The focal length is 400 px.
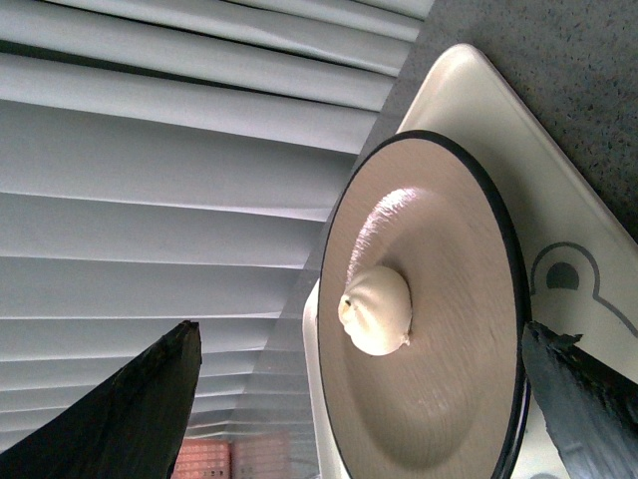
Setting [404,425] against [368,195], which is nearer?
[404,425]

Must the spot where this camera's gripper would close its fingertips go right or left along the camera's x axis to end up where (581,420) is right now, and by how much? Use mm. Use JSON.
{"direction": "right", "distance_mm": 44}

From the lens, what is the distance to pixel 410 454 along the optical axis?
0.22 meters

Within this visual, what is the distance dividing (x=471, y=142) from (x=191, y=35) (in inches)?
8.78

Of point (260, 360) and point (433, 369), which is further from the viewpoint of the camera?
point (260, 360)

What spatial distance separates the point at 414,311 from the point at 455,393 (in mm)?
56

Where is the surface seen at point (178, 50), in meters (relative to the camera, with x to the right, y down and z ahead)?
(-0.108, -0.149, 0.304)

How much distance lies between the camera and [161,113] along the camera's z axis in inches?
13.36

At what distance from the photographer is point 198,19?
0.29 metres

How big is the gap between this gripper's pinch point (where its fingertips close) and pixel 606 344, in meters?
0.12

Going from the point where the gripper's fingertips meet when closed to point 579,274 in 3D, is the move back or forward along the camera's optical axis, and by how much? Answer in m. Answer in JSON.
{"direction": "forward", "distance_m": 0.064}

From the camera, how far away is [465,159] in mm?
173

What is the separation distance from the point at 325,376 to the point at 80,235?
0.34 metres

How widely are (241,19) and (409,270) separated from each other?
0.22 m

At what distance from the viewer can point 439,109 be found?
0.27 meters

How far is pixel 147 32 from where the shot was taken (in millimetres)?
292

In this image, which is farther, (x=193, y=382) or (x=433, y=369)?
(x=433, y=369)

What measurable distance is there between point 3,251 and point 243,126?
0.32 metres

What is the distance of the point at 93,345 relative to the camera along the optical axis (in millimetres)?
672

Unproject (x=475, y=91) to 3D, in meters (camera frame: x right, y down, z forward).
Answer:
(0.091, -0.089, 0.230)

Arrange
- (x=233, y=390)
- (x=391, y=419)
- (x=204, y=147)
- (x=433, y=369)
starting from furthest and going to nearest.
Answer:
(x=233, y=390)
(x=204, y=147)
(x=391, y=419)
(x=433, y=369)

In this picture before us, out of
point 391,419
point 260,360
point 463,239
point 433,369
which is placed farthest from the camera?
point 260,360

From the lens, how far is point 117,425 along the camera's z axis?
6.5 centimetres

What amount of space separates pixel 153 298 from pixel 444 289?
502 mm

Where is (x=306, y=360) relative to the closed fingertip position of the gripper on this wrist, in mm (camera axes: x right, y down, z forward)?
(-23, 114, 366)

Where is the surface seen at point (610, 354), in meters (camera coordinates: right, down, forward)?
(0.112, 0.043, 0.151)

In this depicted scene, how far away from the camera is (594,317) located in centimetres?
15.8
